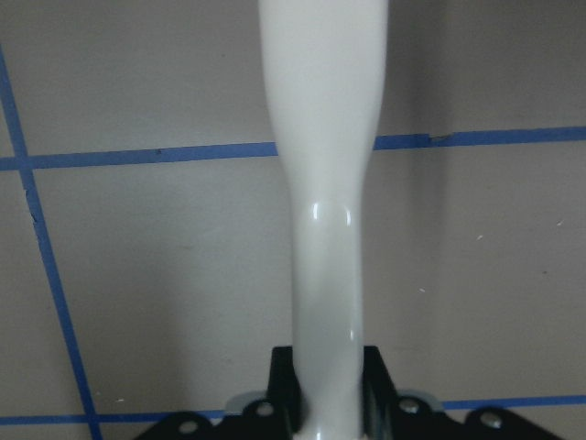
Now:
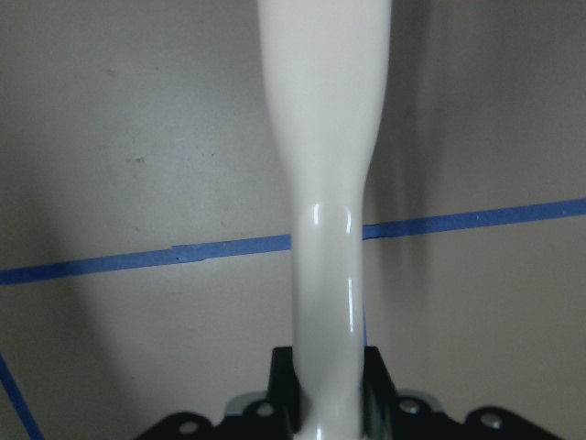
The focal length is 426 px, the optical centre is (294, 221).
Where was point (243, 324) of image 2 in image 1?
out of view
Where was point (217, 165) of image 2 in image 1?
hidden
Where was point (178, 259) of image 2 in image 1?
hidden
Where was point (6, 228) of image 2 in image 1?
[135, 391]
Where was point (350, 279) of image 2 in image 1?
moved
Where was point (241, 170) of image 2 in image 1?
hidden
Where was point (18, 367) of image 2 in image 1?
out of view
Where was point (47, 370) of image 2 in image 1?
out of view
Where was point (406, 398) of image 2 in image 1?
on the gripper
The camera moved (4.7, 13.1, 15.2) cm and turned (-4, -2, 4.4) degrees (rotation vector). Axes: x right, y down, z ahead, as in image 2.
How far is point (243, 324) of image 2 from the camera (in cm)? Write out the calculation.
Match in image 1: out of view, so can't triangulate
Depth ≈ 26.7 cm
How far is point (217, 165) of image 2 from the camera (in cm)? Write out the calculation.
Match in image 1: hidden, so can't triangulate
Depth ≈ 22.7 cm
